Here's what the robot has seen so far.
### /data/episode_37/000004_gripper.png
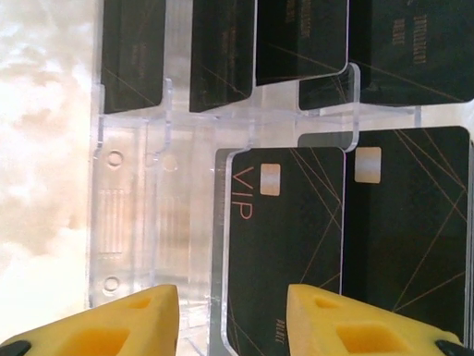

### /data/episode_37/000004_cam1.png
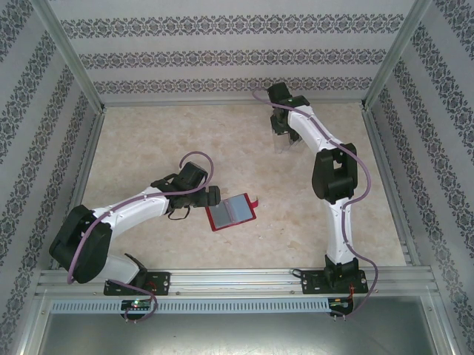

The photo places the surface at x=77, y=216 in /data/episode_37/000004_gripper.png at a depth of one hundred seventy-one millimetres.
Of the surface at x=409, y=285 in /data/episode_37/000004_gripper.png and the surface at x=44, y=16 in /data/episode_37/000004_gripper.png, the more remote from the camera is the surface at x=44, y=16 in /data/episode_37/000004_gripper.png.
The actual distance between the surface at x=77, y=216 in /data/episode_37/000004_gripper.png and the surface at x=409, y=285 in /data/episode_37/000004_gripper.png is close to one hundred forty-two millimetres.
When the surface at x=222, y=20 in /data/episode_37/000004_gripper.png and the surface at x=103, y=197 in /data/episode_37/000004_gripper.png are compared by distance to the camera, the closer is the surface at x=222, y=20 in /data/episode_37/000004_gripper.png.
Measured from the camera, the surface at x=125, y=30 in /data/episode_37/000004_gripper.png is one hundred fifty-one millimetres away.
